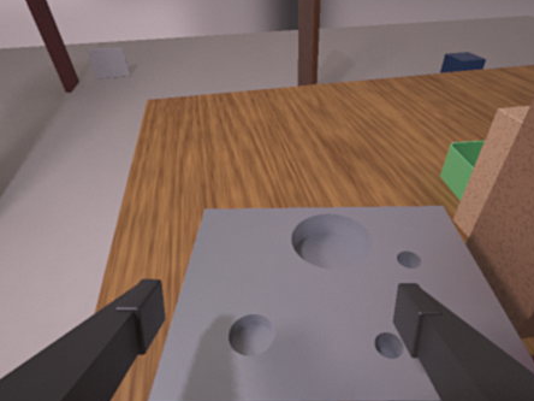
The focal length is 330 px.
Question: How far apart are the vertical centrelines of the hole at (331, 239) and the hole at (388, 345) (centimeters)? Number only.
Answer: 8.1

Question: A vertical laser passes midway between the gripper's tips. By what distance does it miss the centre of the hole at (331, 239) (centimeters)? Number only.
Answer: 8.8

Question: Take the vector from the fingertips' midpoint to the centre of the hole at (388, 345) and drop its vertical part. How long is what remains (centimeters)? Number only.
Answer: 5.3

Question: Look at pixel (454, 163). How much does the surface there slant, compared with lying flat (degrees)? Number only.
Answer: 90

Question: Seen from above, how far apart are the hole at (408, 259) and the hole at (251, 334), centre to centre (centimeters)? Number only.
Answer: 10.9

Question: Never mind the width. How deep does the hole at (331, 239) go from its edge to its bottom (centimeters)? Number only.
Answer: 1.9

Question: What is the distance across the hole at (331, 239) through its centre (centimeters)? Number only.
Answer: 5.4

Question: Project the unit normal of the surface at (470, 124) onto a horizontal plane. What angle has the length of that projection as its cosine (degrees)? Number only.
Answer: 90

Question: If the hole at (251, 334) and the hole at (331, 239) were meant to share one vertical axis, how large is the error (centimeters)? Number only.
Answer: 8.6

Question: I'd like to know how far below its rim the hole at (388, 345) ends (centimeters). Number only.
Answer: 1.6

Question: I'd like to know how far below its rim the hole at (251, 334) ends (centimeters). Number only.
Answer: 1.0

